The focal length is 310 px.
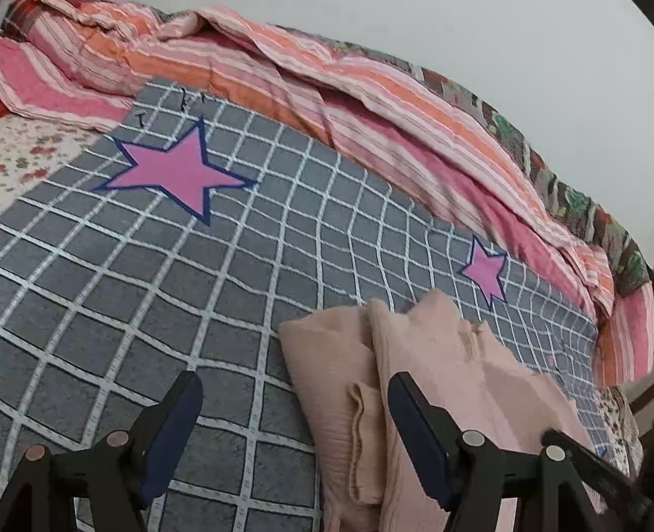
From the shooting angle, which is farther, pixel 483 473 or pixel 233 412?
pixel 233 412

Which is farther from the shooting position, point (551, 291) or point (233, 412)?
point (551, 291)

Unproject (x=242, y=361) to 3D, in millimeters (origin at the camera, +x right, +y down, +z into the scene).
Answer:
(-52, 59, 182)

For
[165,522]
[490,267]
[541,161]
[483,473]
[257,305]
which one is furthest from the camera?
[541,161]

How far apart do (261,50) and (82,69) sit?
1.031ft

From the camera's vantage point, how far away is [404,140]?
1.410ft

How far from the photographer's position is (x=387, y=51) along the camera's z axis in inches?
21.32

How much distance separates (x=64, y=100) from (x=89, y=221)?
34.2 cm

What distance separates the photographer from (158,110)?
0.336m

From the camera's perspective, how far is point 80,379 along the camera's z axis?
0.117 m

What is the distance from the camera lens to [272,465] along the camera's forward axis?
0.459 feet

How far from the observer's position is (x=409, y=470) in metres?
0.136

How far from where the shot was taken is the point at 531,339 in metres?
0.437

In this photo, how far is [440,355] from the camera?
0.255 m

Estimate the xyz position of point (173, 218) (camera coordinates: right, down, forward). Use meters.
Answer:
(-0.135, -0.045, 0.250)

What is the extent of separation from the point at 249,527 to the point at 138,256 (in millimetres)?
194

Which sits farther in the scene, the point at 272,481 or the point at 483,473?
the point at 272,481

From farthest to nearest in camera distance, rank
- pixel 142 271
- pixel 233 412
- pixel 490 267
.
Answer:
1. pixel 490 267
2. pixel 142 271
3. pixel 233 412

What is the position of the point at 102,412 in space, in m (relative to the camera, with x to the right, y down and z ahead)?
(-0.112, 0.072, 0.113)

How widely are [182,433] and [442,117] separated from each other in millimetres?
519

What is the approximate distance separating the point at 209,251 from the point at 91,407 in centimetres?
15.6

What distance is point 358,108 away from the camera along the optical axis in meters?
0.414

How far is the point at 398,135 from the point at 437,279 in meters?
0.216
